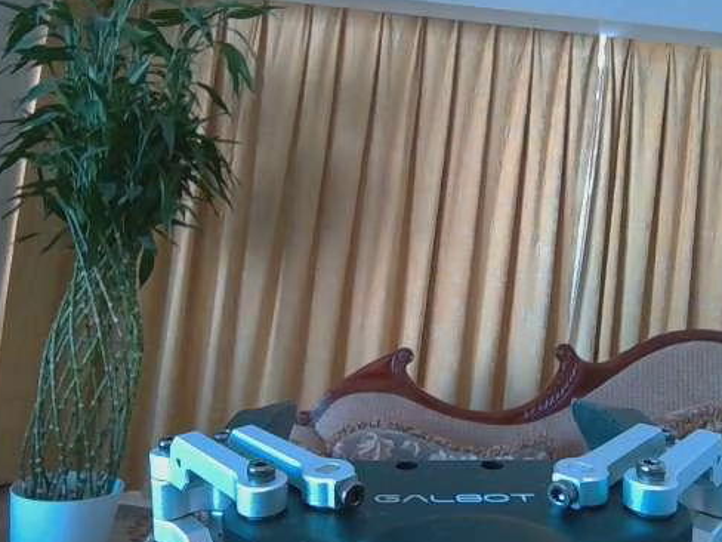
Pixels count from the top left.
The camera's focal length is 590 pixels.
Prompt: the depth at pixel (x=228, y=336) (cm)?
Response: 263.6 centimeters or so.

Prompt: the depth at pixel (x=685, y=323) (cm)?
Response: 243.7 centimeters or so.

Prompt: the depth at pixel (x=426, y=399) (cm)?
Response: 200.5 centimeters or so.

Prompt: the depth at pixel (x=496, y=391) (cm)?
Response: 252.8 centimeters or so.

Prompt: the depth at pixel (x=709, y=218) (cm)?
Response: 250.3 centimeters or so.

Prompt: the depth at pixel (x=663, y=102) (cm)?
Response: 254.8 centimeters or so.

